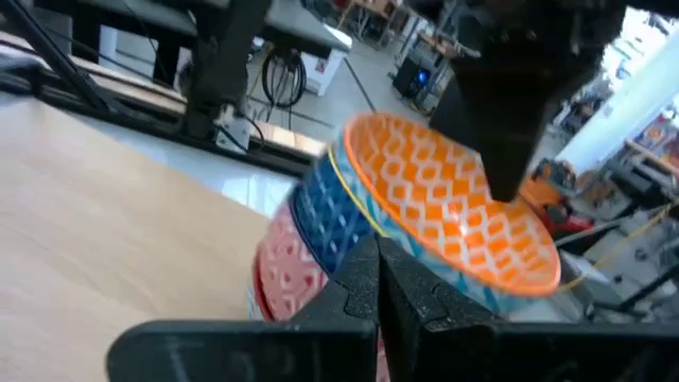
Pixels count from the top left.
Question: Is the spot at pixel 10,223 or the spot at pixel 213,213 the nearer one? Answer in JSON.
Answer: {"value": "spot at pixel 10,223"}

Question: Let me know the depth of the spot at pixel 62,293. (in mm) Roughly is fine. Answer in JSON.
Answer: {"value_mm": 185}

Question: Work out which of the spot at pixel 408,295 and the spot at pixel 224,202 is closer to the camera. Answer in JSON.
Answer: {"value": "spot at pixel 408,295"}

Question: quick check: the spot at pixel 576,72 or the spot at pixel 259,340 closer to cam? Answer in JSON.
Answer: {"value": "spot at pixel 259,340"}

Question: I'd like to know the distance between the spot at pixel 62,293 and the spot at pixel 224,202. (in mm) Roughly is fine. Answer in JSON.
Answer: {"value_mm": 135}

Question: How far are the spot at pixel 213,213 and the spot at pixel 259,340 from each other in mm? Roughly is fine. Answer in JSON.
Answer: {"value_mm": 271}

